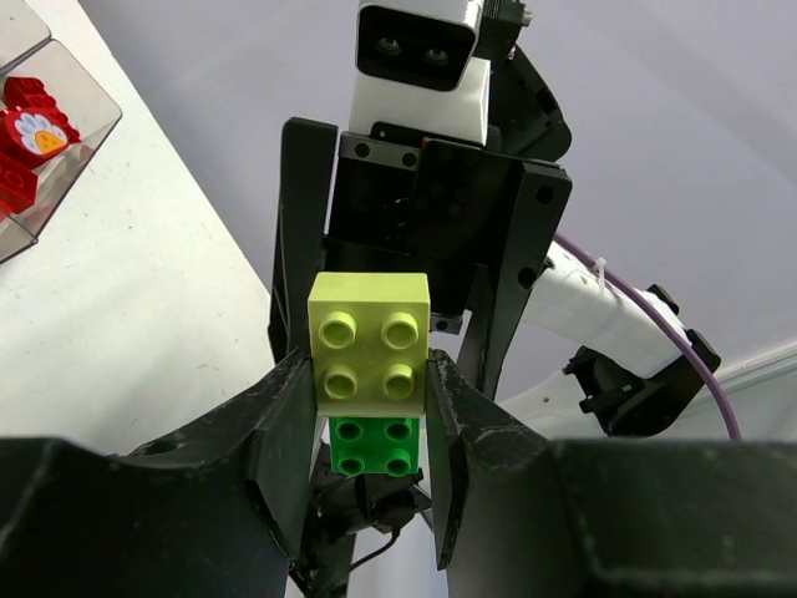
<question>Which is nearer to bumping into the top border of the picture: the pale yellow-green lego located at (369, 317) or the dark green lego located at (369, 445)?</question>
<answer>The pale yellow-green lego.</answer>
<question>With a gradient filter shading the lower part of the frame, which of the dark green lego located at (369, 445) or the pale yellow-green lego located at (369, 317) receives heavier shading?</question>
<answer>The dark green lego.</answer>
